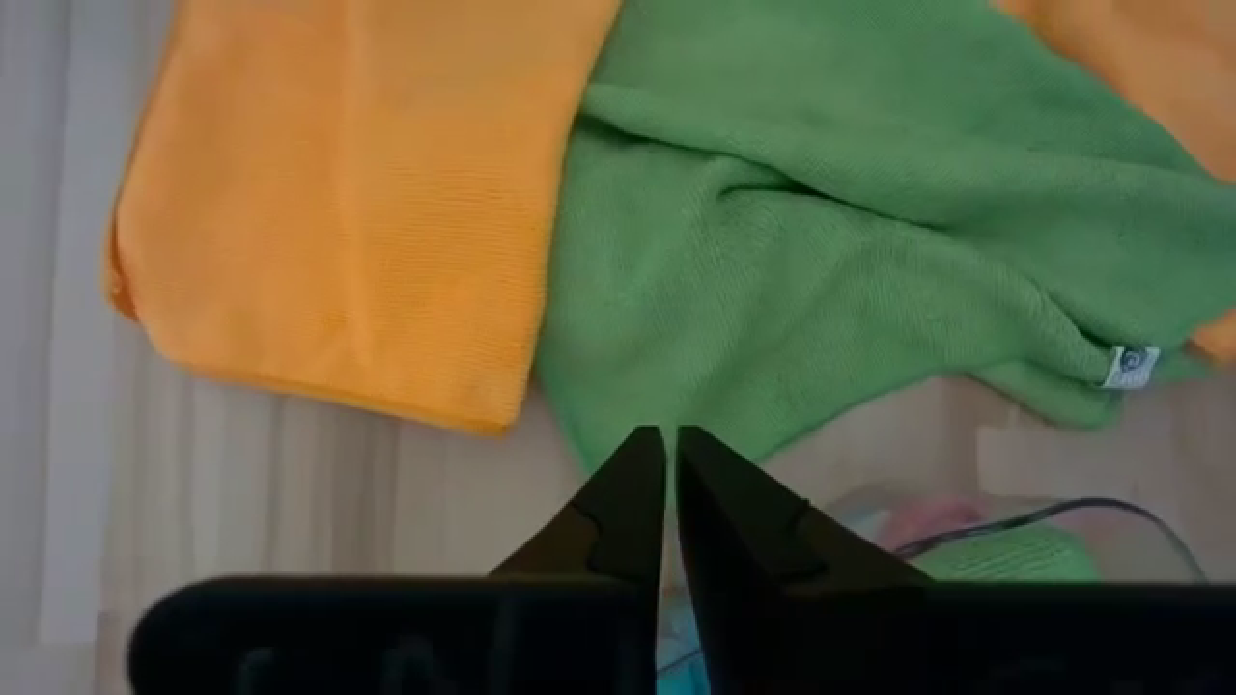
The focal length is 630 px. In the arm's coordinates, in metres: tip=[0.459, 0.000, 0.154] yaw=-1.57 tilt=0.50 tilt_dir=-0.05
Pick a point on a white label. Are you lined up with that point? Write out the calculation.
White label: at (1134, 360)
Where the gripper would land: (637, 453)
Offset right in the image ≈ 0.197 m
Offset up in the image ≈ 0.036 m
Image right, in the arm's axes = (cos(yaw), sin(yaw)) = (cos(-1.57), sin(-1.57)) = (0.001, -1.000)
Image up, in the arm's axes = (-sin(yaw), cos(yaw)) = (1.000, 0.001)
Move = offset right × image right + offset up × image up = 0.197 × (0.001, -1.000) + 0.036 × (1.000, 0.001) = (0.036, -0.197) m
Goal = tip + move = (0.459, 0.000) + (0.036, -0.197) = (0.495, -0.197) m
Length of the move = √(0.036² + (-0.197)²) = 0.200 m
Lined up (within 0.02 m)? 0.200 ≥ 0.02, so no
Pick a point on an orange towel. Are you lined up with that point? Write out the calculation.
Orange towel: at (337, 203)
Where the gripper would land: (637, 453)
Offset right in the image ≈ -0.114 m
Offset up in the image ≈ 0.092 m
Image right, in the arm's axes = (cos(yaw), sin(yaw)) = (cos(-1.57), sin(-1.57)) = (0.001, -1.000)
Image up, in the arm's axes = (-sin(yaw), cos(yaw)) = (1.000, 0.001)
Move = offset right × image right + offset up × image up = -0.114 × (0.001, -1.000) + 0.092 × (1.000, 0.001) = (0.092, 0.114) m
Goal = tip + move = (0.459, 0.000) + (0.092, 0.114) = (0.551, 0.114) m
Length of the move = √(0.092² + 0.114²) = 0.146 m
Lined up (within 0.02 m)? 0.146 ≥ 0.02, so no
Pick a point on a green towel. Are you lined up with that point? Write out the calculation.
Green towel: at (877, 209)
Where the gripper would land: (637, 453)
Offset right in the image ≈ 0.094 m
Offset up in the image ≈ 0.096 m
Image right, in the arm's axes = (cos(yaw), sin(yaw)) = (cos(-1.57), sin(-1.57)) = (0.001, -1.000)
Image up, in the arm's axes = (-sin(yaw), cos(yaw)) = (1.000, 0.001)
Move = offset right × image right + offset up × image up = 0.094 × (0.001, -1.000) + 0.096 × (1.000, 0.001) = (0.096, -0.094) m
Goal = tip + move = (0.459, 0.000) + (0.096, -0.094) = (0.555, -0.094) m
Length of the move = √(0.096² + (-0.094)²) = 0.134 m
Lined up (within 0.02 m)? 0.134 ≥ 0.02, so no
